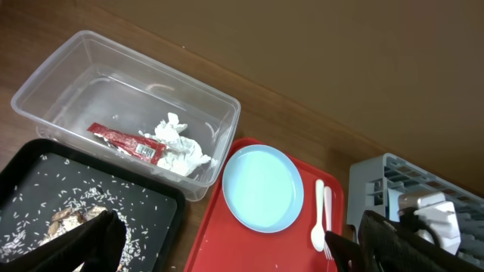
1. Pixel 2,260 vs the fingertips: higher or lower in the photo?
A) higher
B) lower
B)
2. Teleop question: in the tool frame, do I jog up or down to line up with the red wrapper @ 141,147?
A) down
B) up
A)
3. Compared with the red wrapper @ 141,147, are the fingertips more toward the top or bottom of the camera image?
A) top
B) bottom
B)
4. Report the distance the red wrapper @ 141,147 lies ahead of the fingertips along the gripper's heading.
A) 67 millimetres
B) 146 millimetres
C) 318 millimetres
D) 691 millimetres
C)
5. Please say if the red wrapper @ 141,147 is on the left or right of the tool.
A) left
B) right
A)
